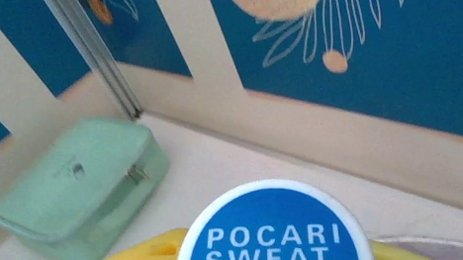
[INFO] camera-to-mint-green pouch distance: 63.1 cm
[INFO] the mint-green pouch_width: 26.9 cm
